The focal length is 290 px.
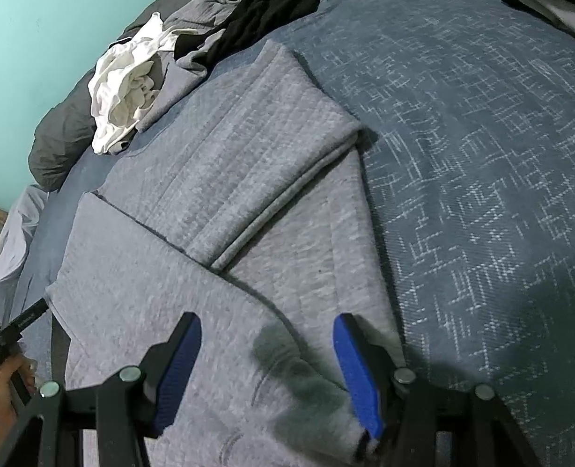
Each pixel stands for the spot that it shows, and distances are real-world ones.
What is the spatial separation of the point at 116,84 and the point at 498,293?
645 mm

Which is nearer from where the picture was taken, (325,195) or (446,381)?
(446,381)

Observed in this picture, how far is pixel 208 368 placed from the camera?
0.16 meters

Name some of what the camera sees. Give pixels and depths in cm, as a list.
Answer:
- grey garment (268, 215): 18.1 cm

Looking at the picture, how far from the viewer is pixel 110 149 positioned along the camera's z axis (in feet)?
1.75

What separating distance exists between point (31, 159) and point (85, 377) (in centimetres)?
108.8

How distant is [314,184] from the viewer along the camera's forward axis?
181 mm

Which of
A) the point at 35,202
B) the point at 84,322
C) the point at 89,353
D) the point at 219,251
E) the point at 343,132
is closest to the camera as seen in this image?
the point at 343,132

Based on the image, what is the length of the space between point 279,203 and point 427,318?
0.11 meters

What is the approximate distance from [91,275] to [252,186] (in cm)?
25.0

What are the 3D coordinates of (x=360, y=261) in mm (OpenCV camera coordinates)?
(34, 13, 130)

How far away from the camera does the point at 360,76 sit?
0.21 metres

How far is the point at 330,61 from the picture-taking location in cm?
24.2

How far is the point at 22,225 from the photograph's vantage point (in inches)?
36.89

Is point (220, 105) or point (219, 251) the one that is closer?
point (219, 251)

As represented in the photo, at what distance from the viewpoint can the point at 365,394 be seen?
75 mm

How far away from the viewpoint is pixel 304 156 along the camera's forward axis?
0.565 ft

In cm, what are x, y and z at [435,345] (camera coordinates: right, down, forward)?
(6.4, 4.7, 10.5)
